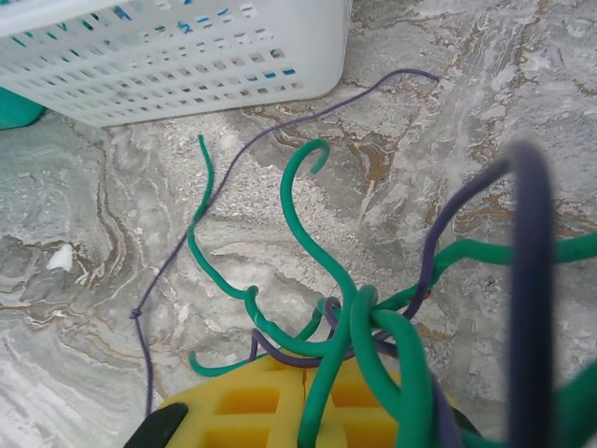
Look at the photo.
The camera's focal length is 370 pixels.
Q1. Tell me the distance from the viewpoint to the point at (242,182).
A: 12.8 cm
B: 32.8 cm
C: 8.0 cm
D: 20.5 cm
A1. D

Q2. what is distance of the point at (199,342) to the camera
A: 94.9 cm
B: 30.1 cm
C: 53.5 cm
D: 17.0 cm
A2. D

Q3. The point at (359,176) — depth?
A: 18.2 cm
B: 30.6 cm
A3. A

